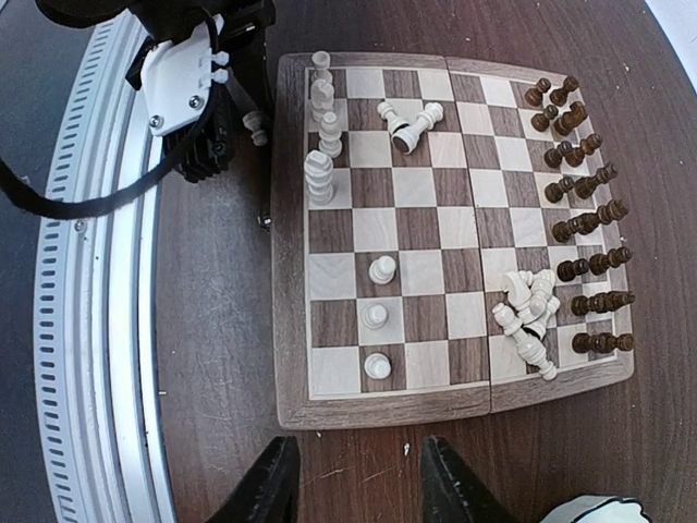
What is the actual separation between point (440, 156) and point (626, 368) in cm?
23.4

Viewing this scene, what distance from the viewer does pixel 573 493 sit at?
239 mm

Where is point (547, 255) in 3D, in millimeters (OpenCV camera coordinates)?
(145, -3, 252)

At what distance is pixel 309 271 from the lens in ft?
0.783

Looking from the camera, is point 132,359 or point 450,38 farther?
point 450,38

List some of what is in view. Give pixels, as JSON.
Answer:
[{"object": "white scalloped bowl", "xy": [594, 510]}]

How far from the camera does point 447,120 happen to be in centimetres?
26.8

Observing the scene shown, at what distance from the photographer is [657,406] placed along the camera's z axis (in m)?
0.259

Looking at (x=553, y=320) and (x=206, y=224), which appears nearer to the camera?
(x=553, y=320)

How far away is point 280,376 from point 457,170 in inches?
7.46

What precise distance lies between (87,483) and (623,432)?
0.472 m

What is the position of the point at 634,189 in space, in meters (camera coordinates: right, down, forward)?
(0.292, -0.073, 0.303)

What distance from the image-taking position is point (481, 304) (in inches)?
9.49

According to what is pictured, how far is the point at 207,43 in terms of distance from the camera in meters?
0.158

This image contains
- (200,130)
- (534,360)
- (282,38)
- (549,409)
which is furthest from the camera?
(282,38)

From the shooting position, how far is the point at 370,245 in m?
0.245

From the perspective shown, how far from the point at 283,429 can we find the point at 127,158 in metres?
0.254

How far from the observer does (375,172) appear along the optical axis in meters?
0.256
